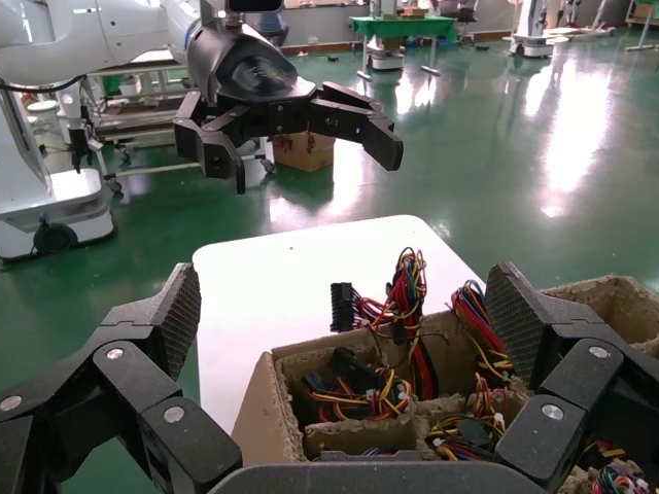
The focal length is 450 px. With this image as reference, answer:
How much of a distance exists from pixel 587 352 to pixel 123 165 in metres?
3.412

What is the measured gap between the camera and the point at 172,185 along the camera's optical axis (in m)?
2.869

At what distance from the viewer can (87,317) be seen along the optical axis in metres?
1.825

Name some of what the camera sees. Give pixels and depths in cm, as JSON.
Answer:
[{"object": "white table", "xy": [283, 279], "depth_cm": 91.5}]

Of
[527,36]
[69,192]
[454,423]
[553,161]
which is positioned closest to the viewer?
[454,423]

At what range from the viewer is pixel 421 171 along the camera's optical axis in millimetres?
3111

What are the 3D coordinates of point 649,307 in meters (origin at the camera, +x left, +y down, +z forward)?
(-0.317, 0.060, 0.456)

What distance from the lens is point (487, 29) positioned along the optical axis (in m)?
6.794

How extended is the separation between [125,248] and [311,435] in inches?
85.43

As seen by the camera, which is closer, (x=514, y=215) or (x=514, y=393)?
(x=514, y=393)

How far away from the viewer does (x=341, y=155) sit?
3.352m

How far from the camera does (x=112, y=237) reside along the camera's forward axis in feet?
7.671

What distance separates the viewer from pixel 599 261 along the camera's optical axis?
2256mm

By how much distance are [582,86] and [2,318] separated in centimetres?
529.0

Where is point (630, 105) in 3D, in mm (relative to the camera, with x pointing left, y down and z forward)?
(-2742, -1291, 4193)

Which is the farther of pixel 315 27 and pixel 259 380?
pixel 315 27

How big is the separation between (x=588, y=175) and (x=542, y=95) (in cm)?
182.1

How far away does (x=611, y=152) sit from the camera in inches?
131.56
